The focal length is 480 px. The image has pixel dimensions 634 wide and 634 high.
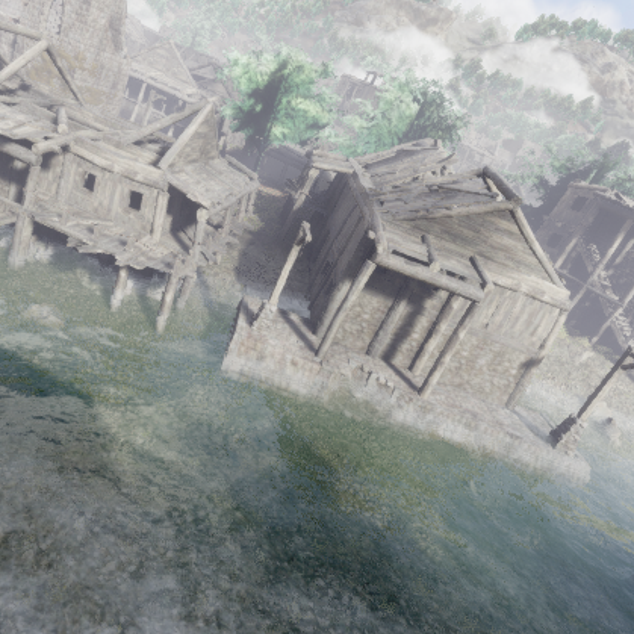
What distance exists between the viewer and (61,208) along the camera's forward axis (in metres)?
20.3

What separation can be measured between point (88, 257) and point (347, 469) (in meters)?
14.9

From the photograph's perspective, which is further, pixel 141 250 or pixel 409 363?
pixel 409 363

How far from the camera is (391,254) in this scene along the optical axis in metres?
18.6

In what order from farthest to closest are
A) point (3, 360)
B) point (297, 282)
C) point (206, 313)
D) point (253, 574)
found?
point (297, 282), point (206, 313), point (3, 360), point (253, 574)

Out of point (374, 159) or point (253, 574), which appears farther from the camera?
point (374, 159)

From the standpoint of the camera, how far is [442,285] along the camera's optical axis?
19123 millimetres

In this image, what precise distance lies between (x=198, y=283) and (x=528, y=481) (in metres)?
16.8

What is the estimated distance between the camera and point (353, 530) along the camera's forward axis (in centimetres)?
1453

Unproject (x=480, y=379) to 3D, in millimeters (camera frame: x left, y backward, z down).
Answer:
(-7325, -23614, 2746)

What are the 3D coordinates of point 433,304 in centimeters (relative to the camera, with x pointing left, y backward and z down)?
(-492, -2190, -61)

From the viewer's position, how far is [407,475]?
18.0m

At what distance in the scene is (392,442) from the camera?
19383mm

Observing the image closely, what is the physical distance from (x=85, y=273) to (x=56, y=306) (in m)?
3.44

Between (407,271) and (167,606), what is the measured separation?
13275 mm

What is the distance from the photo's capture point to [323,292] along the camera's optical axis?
903 inches

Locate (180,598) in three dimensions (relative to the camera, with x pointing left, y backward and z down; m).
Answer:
(2.94, -10.39, 5.93)

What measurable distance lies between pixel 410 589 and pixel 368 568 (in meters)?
1.16

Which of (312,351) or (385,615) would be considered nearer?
(385,615)

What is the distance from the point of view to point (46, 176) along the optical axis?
2056 centimetres

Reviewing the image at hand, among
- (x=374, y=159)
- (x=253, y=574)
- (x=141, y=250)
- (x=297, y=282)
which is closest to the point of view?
(x=253, y=574)

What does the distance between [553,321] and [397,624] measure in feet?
49.3

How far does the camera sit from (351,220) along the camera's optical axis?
23.9 metres
